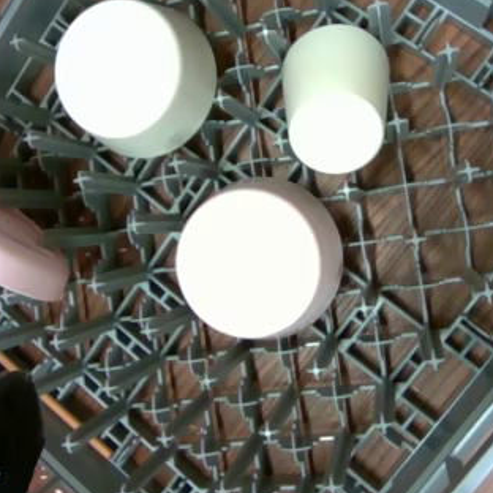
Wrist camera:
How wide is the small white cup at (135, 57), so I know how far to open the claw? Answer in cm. That'd be about 11.1 centimetres.
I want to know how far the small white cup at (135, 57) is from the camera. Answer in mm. Somewhere near 355 millimetres.
